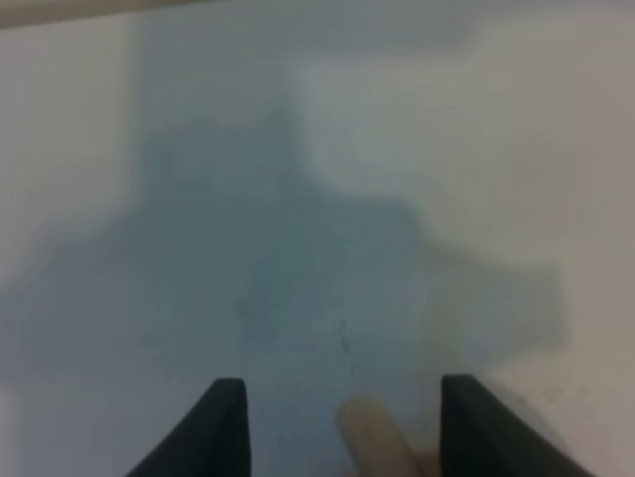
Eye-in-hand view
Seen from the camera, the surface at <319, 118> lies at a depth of 8 in.
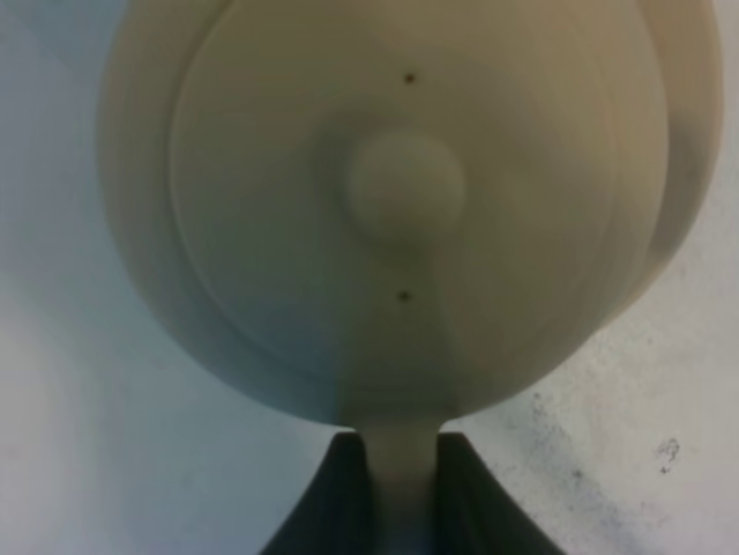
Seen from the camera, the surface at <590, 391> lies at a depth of 7 in.
